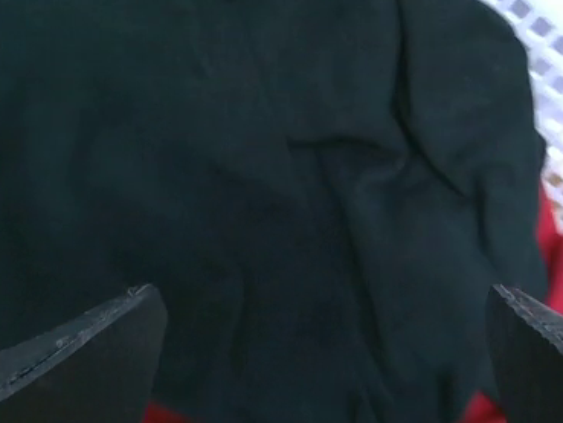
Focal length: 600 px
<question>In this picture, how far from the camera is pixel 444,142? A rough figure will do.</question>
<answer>0.21 m</answer>
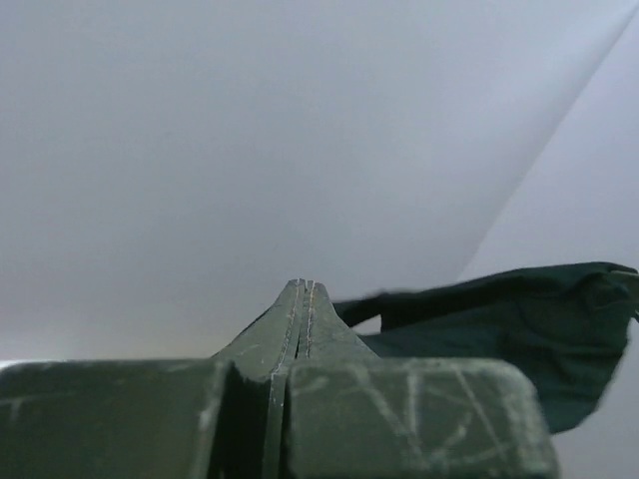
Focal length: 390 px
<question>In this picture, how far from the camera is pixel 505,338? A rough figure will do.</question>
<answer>0.32 m</answer>
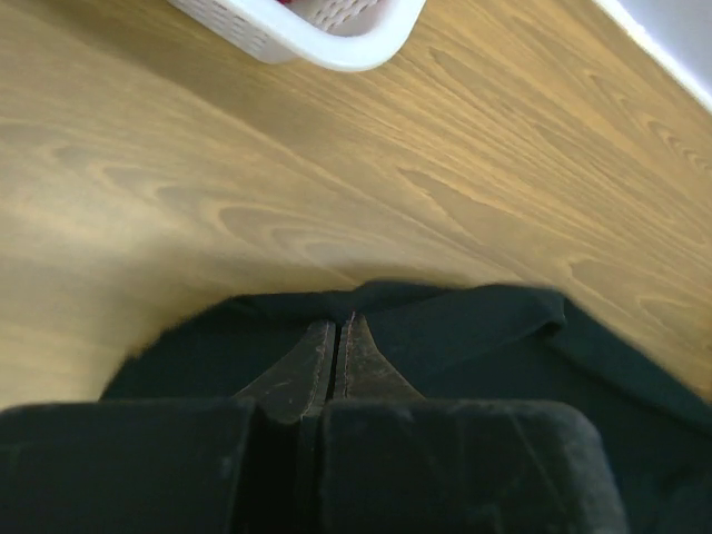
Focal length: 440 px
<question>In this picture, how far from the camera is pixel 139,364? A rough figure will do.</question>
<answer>0.24 m</answer>
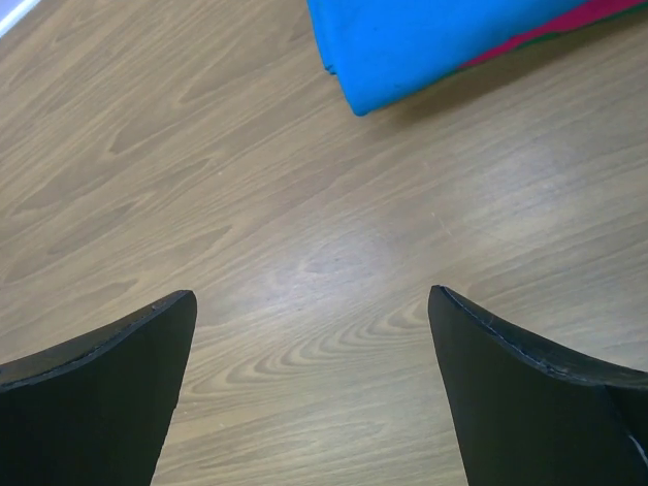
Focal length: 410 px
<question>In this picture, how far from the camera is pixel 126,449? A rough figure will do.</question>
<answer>0.10 m</answer>
